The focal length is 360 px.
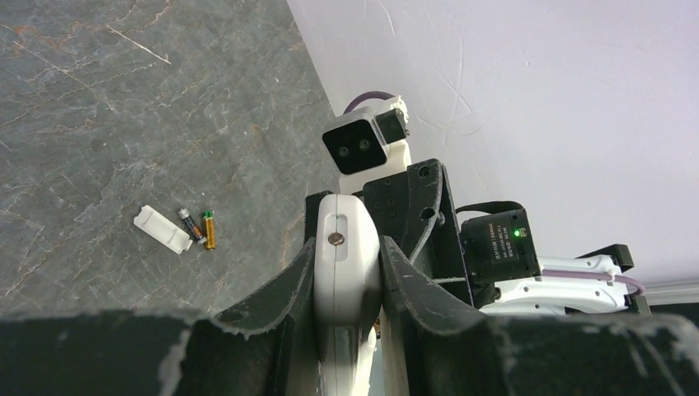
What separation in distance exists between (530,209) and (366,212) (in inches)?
27.21

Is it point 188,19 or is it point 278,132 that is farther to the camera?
point 278,132

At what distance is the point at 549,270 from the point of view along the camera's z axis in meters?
0.391

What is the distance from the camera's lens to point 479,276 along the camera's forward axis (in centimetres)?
28.1

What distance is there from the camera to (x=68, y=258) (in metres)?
0.282

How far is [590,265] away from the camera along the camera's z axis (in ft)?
1.338

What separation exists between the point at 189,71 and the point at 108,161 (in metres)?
0.164

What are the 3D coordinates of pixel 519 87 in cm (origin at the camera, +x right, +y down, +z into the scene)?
(29.5, -20.0, 63.6)

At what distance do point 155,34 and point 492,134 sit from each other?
57.1 cm

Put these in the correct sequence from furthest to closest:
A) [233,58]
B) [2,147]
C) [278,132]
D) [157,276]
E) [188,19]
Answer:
[278,132]
[233,58]
[188,19]
[157,276]
[2,147]

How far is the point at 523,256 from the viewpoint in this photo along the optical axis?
26.8cm

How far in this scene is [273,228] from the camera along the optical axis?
1.623ft

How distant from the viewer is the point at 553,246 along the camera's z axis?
73.3 centimetres

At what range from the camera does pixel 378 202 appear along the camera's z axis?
9.84 inches

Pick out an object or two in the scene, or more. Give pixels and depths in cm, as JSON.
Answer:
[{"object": "small white battery cover", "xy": [161, 228], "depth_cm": 35.3}, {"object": "remote", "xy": [348, 248], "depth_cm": 10.8}]

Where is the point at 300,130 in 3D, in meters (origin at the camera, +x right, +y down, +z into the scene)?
(-0.094, -0.118, 0.615)

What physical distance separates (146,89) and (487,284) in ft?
1.286

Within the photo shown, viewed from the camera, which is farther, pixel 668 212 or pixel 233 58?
pixel 668 212
